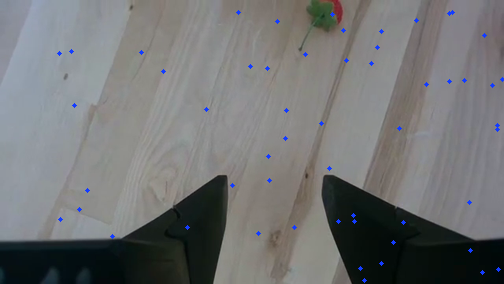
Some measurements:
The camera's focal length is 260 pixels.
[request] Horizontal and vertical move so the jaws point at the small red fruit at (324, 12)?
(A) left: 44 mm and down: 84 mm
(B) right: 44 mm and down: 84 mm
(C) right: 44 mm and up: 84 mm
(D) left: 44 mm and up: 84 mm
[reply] (C) right: 44 mm and up: 84 mm
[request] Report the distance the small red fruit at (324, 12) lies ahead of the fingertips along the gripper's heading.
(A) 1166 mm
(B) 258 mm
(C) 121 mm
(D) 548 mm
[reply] (C) 121 mm
